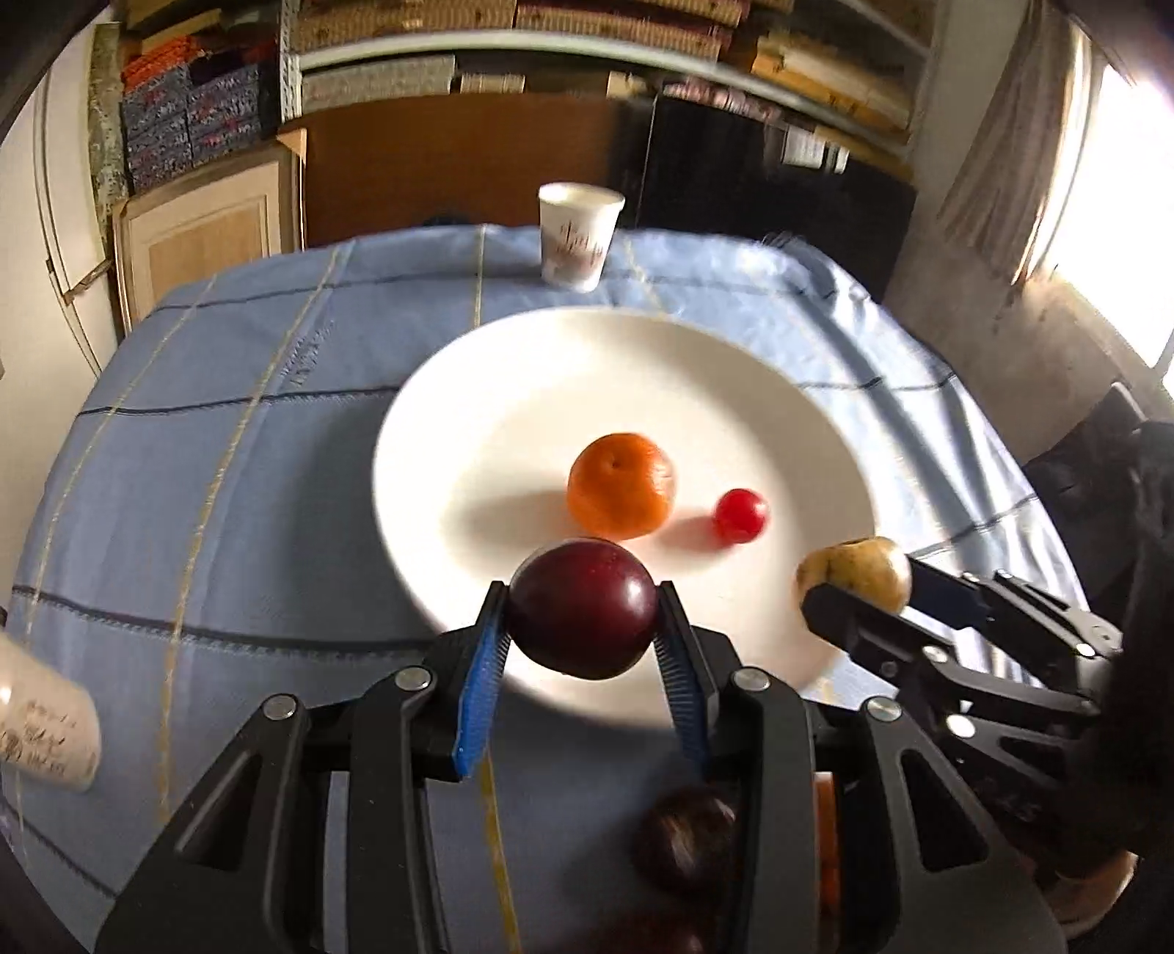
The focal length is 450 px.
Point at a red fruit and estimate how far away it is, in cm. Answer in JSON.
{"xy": [580, 610], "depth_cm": 10.1}
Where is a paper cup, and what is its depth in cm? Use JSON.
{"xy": [577, 216], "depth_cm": 31.7}
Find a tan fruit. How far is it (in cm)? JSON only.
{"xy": [870, 568], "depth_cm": 12.7}
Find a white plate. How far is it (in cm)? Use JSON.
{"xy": [478, 445], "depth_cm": 23.3}
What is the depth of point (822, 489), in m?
0.23
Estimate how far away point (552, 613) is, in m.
0.10
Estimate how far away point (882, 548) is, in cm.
13.2
